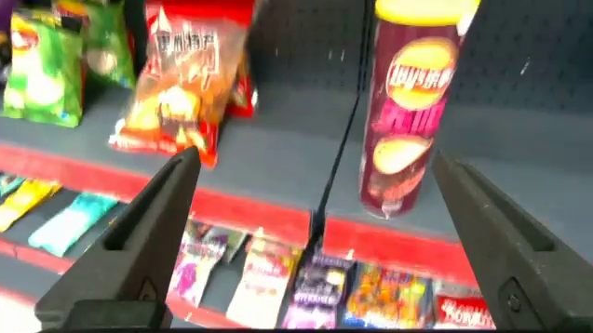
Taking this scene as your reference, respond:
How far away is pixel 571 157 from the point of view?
1.266ft

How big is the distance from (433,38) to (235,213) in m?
0.265

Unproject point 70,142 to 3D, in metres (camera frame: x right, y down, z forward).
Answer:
(-0.338, -0.036, 0.453)

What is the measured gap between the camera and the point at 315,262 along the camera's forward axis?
0.695 metres

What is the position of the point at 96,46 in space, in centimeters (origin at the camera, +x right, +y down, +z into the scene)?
(-36.0, -21.7, 54.8)

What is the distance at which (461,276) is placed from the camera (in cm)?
29.4

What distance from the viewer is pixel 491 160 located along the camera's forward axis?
0.389 meters

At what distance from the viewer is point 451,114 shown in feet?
1.560

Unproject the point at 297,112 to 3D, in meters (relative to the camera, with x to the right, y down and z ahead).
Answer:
(0.002, -0.088, 0.497)

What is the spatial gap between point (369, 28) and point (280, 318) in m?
0.571

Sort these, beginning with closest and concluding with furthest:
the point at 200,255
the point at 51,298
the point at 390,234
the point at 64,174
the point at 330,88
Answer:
the point at 51,298, the point at 390,234, the point at 64,174, the point at 330,88, the point at 200,255

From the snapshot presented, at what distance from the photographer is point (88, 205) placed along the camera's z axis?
874 mm

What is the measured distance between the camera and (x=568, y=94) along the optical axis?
45.0 centimetres

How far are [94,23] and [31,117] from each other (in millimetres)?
191

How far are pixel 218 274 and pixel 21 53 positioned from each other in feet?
1.809

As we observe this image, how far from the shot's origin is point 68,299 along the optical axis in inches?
2.49

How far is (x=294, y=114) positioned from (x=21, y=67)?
442 mm

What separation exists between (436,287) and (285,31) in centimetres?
59.8

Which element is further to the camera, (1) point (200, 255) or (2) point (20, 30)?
(1) point (200, 255)

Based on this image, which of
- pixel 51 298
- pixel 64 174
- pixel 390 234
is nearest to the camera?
pixel 51 298

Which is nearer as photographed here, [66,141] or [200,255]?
[66,141]

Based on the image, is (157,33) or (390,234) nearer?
(390,234)

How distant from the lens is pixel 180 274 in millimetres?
708
